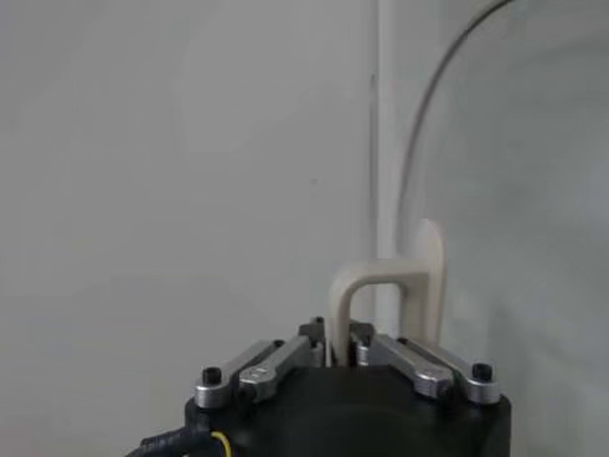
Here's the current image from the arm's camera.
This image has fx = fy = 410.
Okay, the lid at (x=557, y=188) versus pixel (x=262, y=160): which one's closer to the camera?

The lid at (x=557, y=188).

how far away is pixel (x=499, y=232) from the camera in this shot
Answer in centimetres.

Approximately 21.4 cm.

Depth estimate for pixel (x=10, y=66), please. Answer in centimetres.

Depth: 41.2 cm.

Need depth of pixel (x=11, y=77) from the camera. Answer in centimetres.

Pixel (x=11, y=77) sits about 41.4 cm away.

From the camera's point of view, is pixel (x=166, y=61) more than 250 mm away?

Yep.

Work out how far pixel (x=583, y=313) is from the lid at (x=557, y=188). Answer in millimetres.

roughly 52 mm

